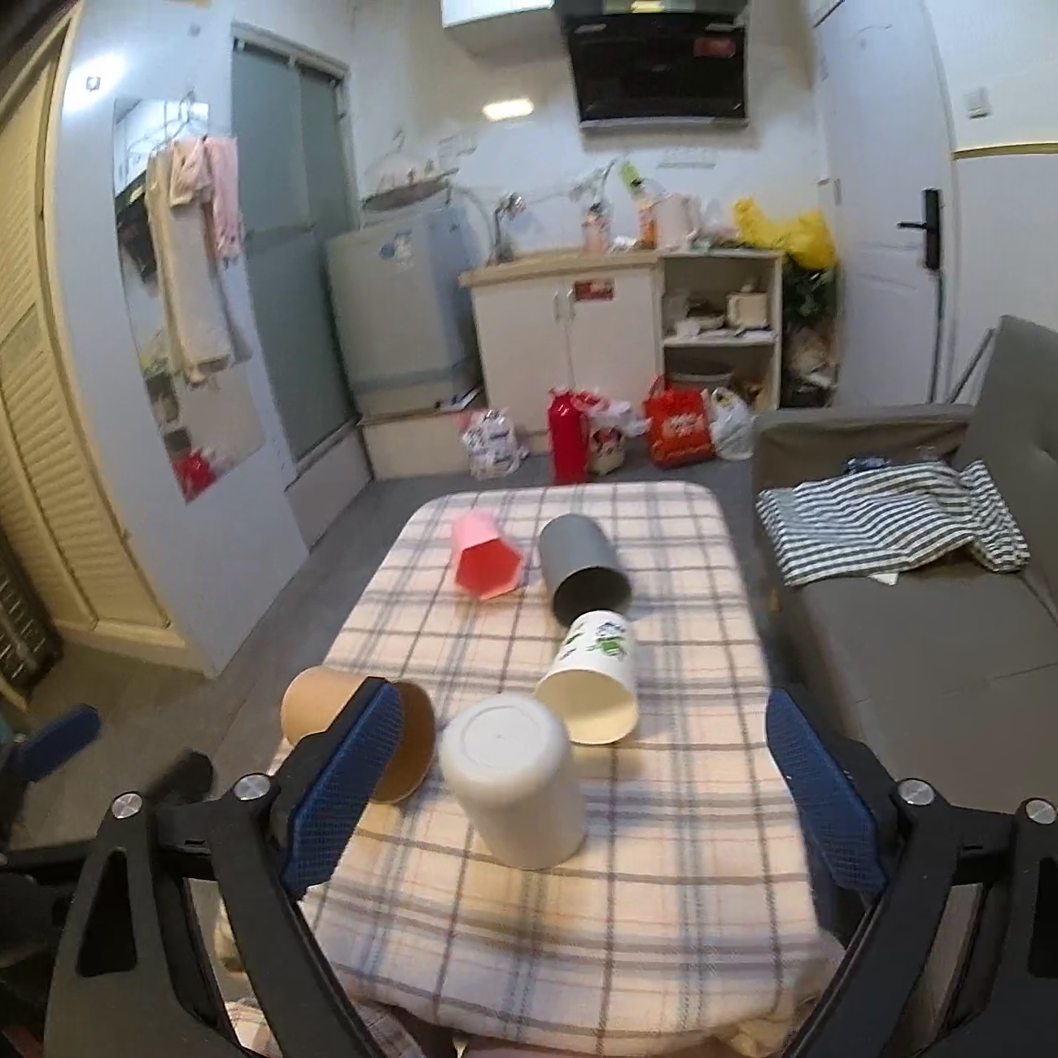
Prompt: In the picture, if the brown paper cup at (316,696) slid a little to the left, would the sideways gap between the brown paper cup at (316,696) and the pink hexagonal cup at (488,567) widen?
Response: yes

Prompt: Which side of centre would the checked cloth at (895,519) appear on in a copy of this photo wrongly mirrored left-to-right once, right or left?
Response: left

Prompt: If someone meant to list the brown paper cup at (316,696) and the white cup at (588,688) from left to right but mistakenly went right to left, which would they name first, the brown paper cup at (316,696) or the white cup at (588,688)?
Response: the white cup

